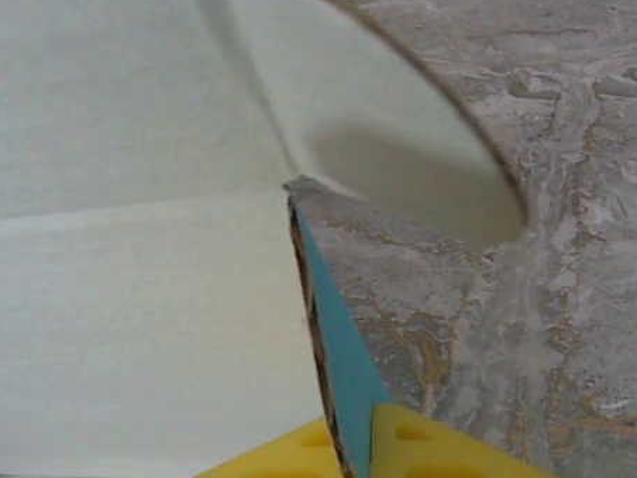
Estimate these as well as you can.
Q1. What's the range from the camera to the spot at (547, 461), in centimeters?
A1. 17.8

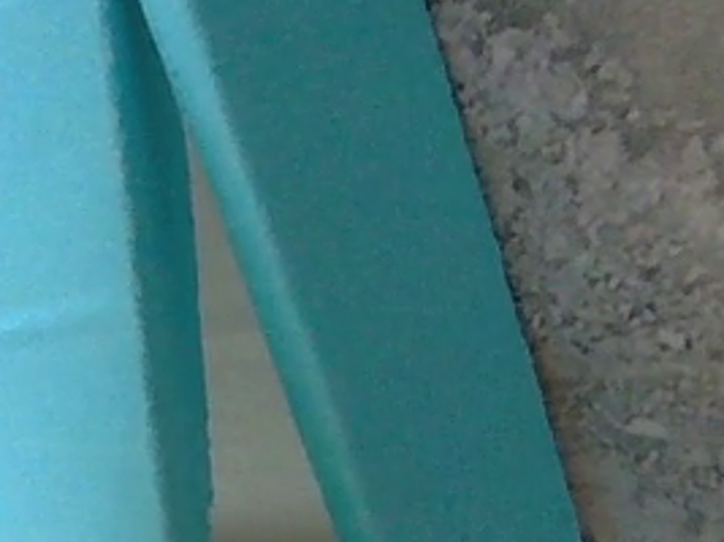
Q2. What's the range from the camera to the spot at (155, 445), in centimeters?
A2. 8.0

